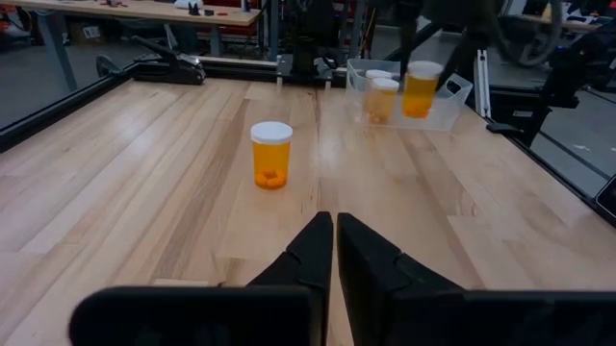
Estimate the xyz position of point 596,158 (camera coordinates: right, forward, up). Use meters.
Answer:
(2.239, 2.415, 0.143)

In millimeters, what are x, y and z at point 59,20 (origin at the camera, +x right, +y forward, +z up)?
(-2291, 2810, 1421)

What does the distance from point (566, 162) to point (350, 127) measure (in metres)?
2.59

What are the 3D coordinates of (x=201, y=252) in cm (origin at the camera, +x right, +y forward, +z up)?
(-9.7, 27.8, -6.8)

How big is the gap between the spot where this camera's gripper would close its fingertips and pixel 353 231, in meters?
0.02

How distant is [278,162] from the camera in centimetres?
35.2

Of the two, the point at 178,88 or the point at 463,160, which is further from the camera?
the point at 178,88

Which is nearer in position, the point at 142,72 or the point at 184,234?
the point at 184,234

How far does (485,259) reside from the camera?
0.30m

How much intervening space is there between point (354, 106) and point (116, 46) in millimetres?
4325

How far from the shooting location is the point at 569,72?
70.2 centimetres

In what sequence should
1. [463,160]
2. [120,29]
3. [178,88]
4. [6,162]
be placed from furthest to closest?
1. [120,29]
2. [178,88]
3. [463,160]
4. [6,162]

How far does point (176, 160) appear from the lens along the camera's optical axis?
0.40 meters

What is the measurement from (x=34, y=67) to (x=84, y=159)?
4153 mm

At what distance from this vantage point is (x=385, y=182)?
40.3 cm

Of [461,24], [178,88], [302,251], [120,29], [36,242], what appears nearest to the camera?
[302,251]

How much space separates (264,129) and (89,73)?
3.65 metres

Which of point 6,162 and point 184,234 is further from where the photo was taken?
point 6,162

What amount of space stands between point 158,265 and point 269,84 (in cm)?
54.9

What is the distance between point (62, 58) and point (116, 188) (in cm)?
344.7

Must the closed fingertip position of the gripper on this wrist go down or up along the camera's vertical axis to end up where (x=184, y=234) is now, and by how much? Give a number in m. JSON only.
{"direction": "down", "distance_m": 0.037}

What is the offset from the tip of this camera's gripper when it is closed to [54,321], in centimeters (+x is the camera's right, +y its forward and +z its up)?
(-18.8, 10.4, -8.2)

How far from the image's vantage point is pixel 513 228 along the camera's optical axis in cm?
34.6

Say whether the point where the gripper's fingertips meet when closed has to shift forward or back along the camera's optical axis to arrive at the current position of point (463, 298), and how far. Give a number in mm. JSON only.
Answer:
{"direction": "back", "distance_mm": 73}

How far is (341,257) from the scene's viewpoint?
0.10 meters

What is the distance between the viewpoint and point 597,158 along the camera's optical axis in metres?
2.42

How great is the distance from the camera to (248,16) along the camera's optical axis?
2145 mm
